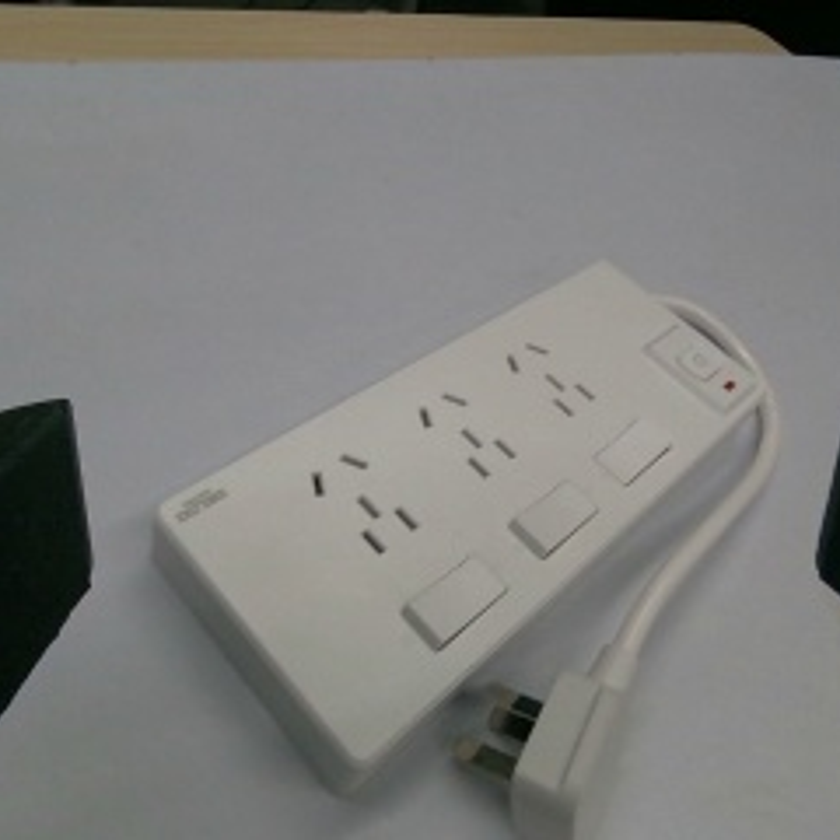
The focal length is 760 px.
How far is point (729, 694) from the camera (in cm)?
23.1
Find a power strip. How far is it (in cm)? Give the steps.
Location: (393, 533)
Opposite edges: (363, 392), (556, 595)
Size in pixels = √((556 − 363)² + (595 − 392)²) = 280 px
Physical size ≈ 8.5 cm
Depth = focal length × physical size ÷ size in pixels = 760 × 8.5 ÷ 280 = 23.1 cm
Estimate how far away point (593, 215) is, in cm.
38.1
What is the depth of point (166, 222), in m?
0.303
